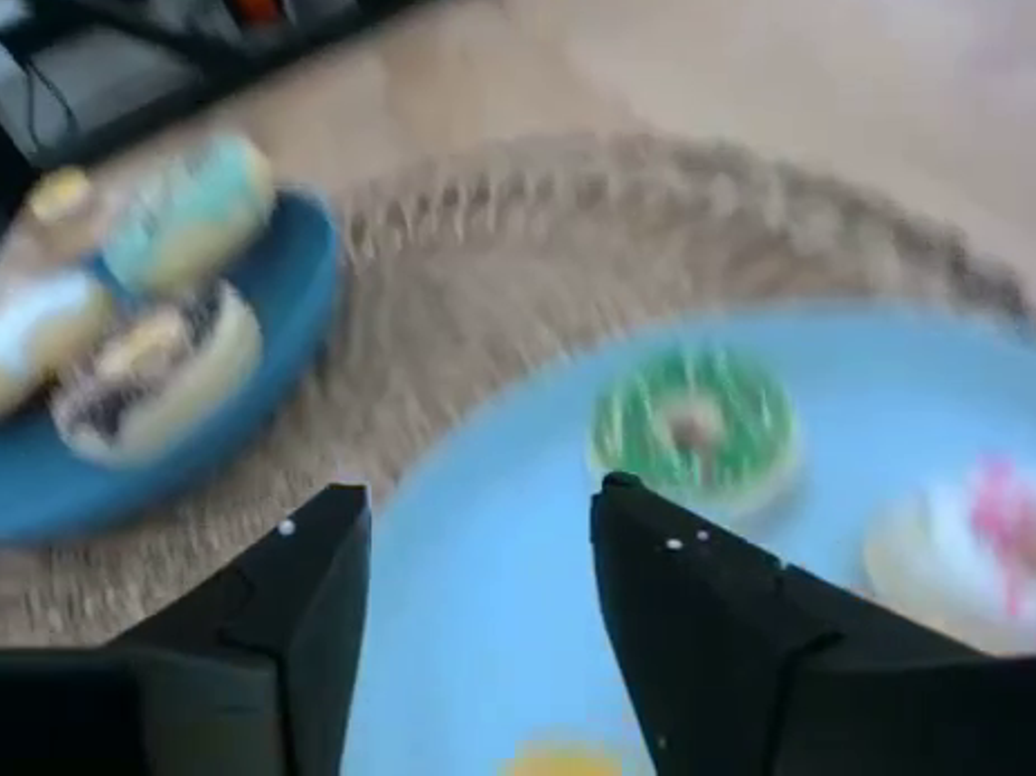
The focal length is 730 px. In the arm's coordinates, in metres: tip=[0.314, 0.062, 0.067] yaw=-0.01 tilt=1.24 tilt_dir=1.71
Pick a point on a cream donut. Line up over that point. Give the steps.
Cream donut: at (996, 553)
Where the gripper would land: (594, 692)
Offset right in the image ≈ 0.074 m
Offset up in the image ≈ 0.002 m
Image right, in the arm's axes = (cos(yaw), sin(yaw)) = (cos(-0.01), sin(-0.01)) = (1.000, -0.010)
Image up, in the arm's axes = (-sin(yaw), cos(yaw)) = (0.010, 1.000)
Move = offset right × image right + offset up × image up = 0.074 × (1.000, -0.010) + 0.002 × (0.010, 1.000) = (0.074, 0.001) m
Goal = tip + move = (0.314, 0.062) + (0.074, 0.001) = (0.388, 0.063) m
Distance to move = √(0.074² + 0.001²) = 0.074 m
Already lined up (within 0.02 m)? 0.074 ≥ 0.02, so no
